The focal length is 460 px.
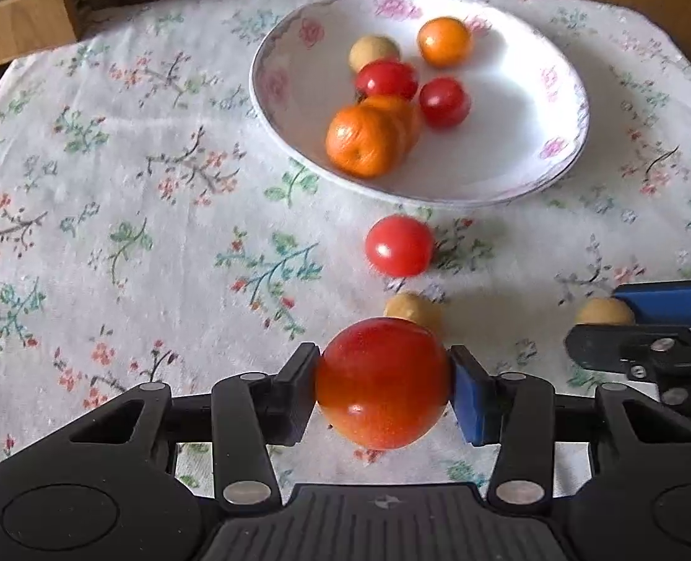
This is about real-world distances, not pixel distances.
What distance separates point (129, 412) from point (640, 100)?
1.134 feet

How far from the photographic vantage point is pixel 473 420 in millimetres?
106

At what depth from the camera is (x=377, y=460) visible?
0.17 metres

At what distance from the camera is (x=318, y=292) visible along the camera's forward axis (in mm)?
199

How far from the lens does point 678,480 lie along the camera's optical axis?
0.05 m

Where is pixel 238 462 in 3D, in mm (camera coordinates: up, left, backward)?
(-30, 18, -71)

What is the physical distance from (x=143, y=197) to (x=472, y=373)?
7.07 inches

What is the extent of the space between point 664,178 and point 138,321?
300 mm

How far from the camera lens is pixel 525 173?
21.0cm

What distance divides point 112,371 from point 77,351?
2.0 cm

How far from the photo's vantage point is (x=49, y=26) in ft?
0.85

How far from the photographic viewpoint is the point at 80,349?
0.581 feet

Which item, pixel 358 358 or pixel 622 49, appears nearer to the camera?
pixel 358 358

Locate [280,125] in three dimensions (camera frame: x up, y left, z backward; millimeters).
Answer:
(70, 31, -202)

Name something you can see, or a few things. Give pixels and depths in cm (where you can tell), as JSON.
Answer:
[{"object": "large red tomato", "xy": [383, 382], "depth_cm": 12.5}, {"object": "floral tablecloth", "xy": [78, 215], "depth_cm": 20.8}, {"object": "tan round fruit", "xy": [413, 308]}, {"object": "small red tomato", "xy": [399, 245], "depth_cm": 18.9}, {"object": "plate", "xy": [564, 141], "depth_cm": 20.6}]

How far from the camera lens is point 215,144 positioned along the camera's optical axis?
0.23 m

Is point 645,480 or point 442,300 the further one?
point 442,300

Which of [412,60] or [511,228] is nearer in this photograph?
[511,228]
